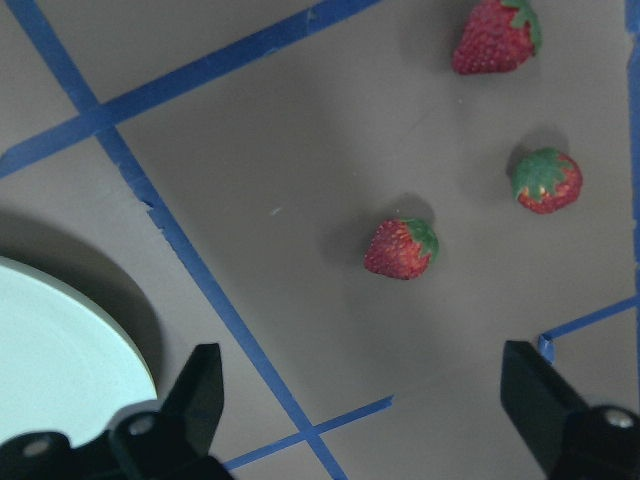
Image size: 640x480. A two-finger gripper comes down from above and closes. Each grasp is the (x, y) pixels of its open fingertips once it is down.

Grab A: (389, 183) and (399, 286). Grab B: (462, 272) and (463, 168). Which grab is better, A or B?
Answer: A

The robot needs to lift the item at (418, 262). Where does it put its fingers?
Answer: [[398, 293], [402, 175]]

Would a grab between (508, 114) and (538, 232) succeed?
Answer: Yes

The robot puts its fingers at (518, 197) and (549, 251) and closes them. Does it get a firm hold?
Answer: No

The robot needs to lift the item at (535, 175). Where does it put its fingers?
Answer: [[499, 214], [570, 128]]

